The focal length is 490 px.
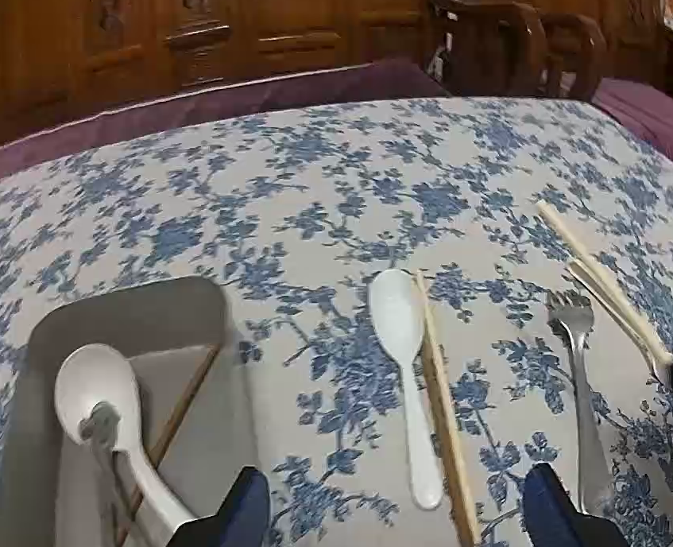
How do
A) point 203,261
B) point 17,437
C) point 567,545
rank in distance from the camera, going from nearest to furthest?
point 567,545
point 17,437
point 203,261

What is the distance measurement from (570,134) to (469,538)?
540mm

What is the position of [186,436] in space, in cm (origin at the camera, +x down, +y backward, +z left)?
(8.5, -24.7, 8.4)

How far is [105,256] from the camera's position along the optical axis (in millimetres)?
390

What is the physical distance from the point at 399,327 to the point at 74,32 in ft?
4.06

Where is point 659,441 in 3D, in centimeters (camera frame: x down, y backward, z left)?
(9.1, -22.3, -18.4)

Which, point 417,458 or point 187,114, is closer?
point 417,458

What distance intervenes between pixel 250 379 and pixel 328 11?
44.36 inches

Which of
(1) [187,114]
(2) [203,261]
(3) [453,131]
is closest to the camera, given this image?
(2) [203,261]

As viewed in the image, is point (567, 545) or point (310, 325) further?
point (310, 325)

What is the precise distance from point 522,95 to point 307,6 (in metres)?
0.66

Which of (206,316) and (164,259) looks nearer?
(206,316)

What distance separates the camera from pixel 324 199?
434 mm

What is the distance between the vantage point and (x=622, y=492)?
0.662 feet

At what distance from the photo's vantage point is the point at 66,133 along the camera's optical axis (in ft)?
3.29

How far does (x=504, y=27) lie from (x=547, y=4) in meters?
0.60

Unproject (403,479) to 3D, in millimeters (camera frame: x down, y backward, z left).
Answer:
(100, -222, -32)

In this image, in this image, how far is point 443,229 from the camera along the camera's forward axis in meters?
0.39

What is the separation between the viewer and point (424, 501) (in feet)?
0.69

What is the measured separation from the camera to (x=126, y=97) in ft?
3.69

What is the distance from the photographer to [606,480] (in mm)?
208

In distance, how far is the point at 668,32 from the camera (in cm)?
117.0

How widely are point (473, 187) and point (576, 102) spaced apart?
15.35 inches
